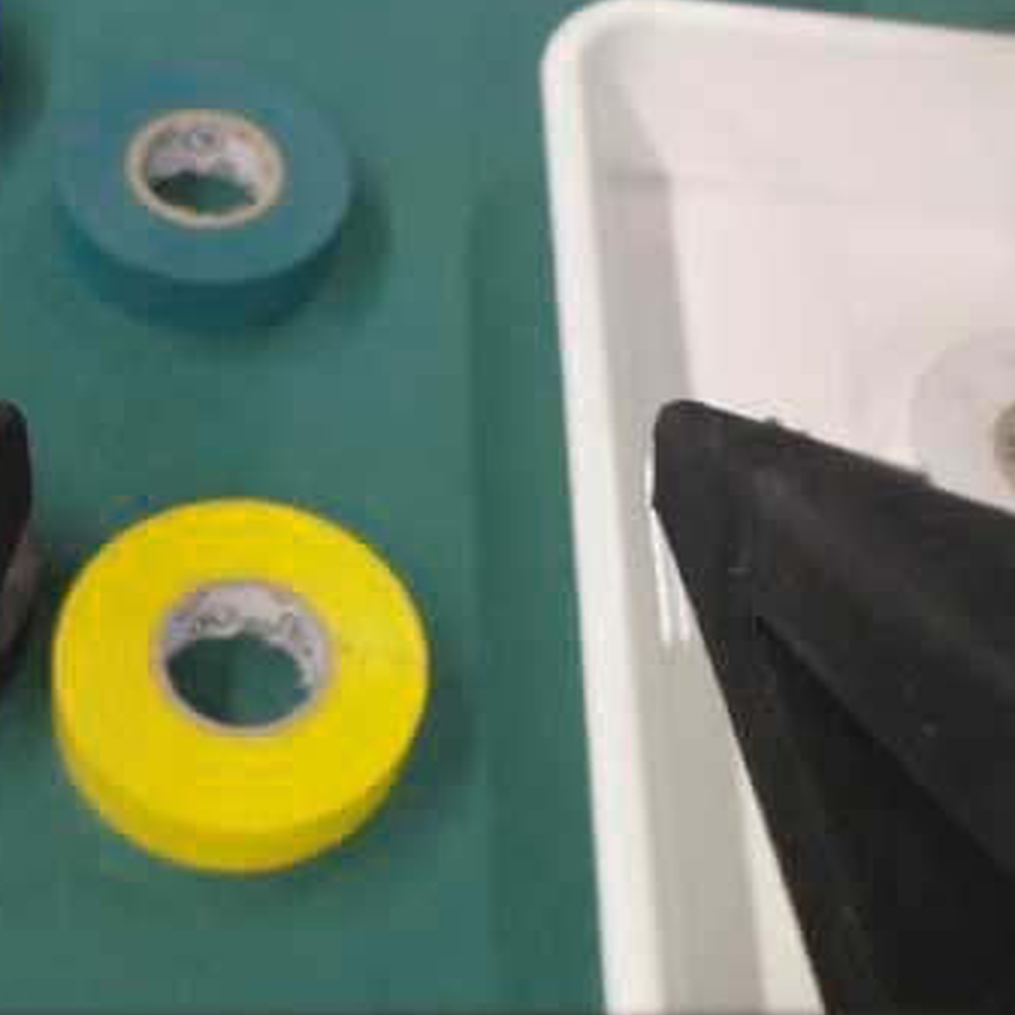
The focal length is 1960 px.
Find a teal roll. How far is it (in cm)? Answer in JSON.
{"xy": [203, 182], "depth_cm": 48.6}
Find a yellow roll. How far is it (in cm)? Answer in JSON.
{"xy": [212, 795], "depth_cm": 37.0}
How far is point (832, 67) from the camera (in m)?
0.497
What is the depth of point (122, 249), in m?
0.447
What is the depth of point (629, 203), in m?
0.502
